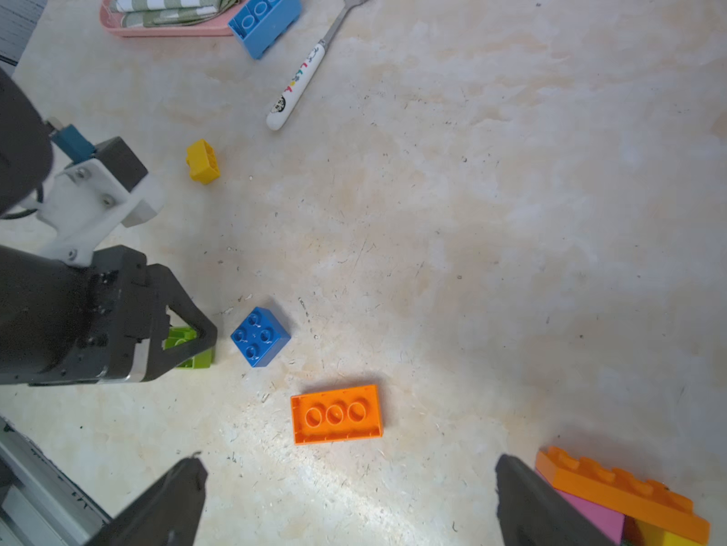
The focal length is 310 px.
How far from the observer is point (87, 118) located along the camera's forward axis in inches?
13.64

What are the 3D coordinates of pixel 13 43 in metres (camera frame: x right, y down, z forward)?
(-0.481, -0.293, 0.416)

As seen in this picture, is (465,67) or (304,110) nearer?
(465,67)

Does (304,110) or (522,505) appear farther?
(304,110)

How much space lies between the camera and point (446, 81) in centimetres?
25.4

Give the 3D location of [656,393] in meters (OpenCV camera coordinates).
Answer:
(0.169, 0.065, 0.181)

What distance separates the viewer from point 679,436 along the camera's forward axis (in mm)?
175

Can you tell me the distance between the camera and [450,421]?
0.658 ft

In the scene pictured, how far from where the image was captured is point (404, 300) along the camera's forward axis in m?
0.224

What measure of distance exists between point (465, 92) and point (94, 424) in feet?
1.365

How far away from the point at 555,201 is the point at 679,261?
7.5 cm

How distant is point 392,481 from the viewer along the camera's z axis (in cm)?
20.0

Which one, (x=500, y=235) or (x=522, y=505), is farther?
(x=500, y=235)

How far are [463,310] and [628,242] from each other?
10.7cm

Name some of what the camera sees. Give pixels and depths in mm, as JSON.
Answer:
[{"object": "orange brick", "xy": [336, 414], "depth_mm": 211}]

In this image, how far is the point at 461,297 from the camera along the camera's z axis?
8.50 inches

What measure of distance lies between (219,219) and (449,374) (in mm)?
230

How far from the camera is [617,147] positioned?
0.215 m
